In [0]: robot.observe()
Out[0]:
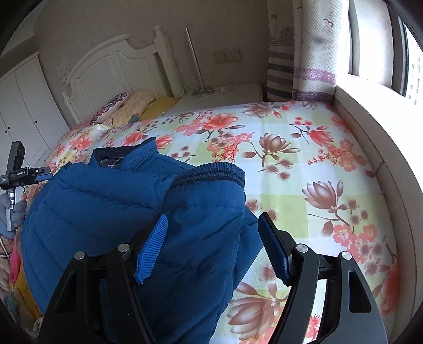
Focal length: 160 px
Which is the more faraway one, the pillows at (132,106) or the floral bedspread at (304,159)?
pillows
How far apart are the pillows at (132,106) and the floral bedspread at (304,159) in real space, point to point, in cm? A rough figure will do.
106
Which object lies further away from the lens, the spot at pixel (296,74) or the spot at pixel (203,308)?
spot at pixel (296,74)
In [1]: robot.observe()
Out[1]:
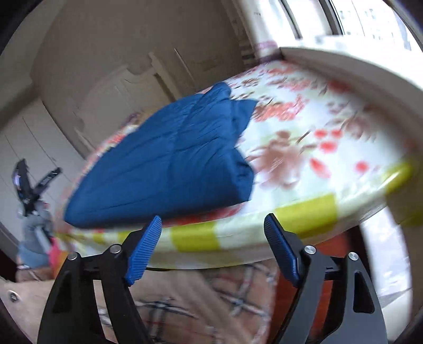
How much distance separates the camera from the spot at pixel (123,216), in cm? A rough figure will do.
19
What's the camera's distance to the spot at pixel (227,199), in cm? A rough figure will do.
14
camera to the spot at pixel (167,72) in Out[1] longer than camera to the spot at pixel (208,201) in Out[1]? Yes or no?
yes
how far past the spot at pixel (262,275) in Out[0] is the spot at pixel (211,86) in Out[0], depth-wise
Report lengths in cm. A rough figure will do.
85
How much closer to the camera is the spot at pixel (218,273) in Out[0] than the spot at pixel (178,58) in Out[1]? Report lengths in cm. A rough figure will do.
94
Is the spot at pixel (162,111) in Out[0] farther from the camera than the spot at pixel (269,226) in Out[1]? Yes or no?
yes
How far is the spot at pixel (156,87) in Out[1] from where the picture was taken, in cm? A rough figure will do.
121
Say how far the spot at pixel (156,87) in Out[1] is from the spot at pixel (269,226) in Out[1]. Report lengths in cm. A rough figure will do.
147
